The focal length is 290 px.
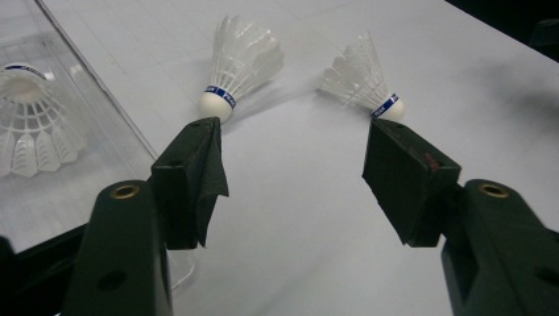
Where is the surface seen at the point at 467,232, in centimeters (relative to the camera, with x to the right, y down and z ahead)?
(4.5, 1.8, 6.9)

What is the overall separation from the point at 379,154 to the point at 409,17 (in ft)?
1.324

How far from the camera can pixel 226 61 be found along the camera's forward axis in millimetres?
217

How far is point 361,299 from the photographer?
17.1 centimetres

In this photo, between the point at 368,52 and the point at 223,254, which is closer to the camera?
the point at 223,254

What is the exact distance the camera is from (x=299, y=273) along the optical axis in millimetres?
173

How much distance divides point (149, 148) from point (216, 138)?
118 millimetres

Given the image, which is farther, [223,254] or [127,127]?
[127,127]

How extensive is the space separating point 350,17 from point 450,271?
0.379m

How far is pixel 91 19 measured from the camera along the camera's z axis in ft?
0.903

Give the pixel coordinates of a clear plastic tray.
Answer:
(99, 82)

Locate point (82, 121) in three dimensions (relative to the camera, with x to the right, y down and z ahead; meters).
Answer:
(-0.141, -0.026, 0.202)

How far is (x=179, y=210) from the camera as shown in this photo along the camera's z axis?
0.080 metres

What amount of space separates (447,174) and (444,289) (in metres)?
0.148

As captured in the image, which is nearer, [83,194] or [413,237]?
[413,237]

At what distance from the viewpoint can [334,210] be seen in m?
0.203

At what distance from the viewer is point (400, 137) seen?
0.094 meters

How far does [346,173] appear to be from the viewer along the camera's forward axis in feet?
0.738
